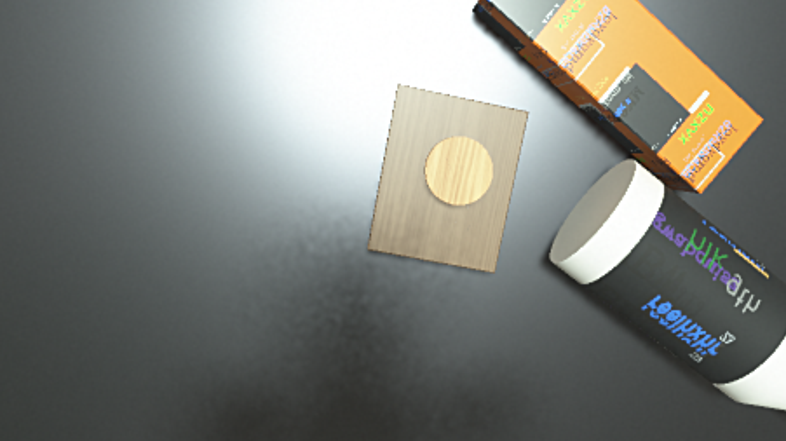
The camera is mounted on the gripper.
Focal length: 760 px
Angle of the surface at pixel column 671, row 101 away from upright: 90°
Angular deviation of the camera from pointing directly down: 6°
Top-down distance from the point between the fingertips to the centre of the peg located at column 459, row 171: 2.7 inches
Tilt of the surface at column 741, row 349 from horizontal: 20°
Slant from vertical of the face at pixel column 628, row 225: 86°
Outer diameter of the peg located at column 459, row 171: 1.1 inches
